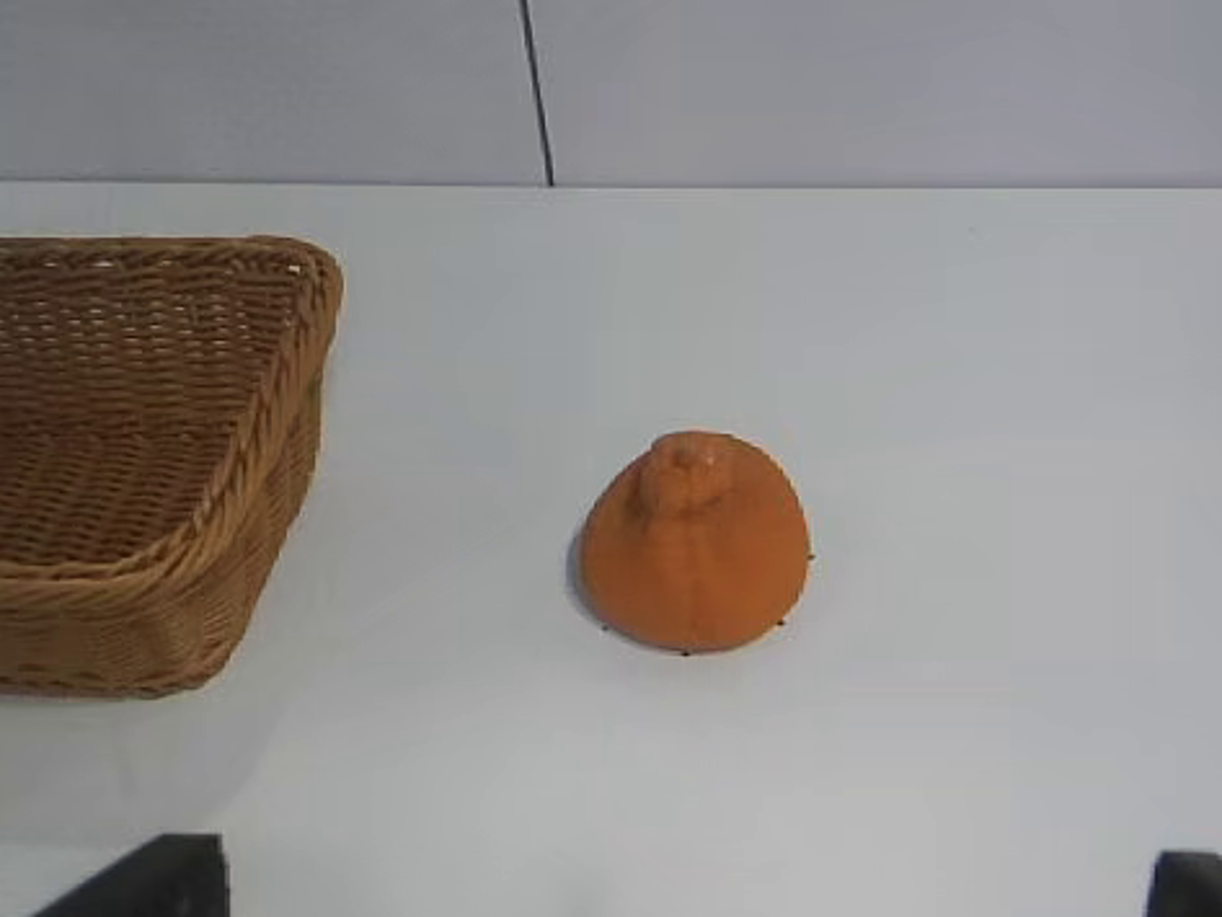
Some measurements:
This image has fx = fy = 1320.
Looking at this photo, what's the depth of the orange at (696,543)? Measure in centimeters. It's about 46 cm away.
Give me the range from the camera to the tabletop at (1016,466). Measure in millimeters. That's 534 mm.
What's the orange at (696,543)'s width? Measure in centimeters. Probably around 8 cm.
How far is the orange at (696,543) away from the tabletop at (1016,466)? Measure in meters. I'd say 0.15 m.
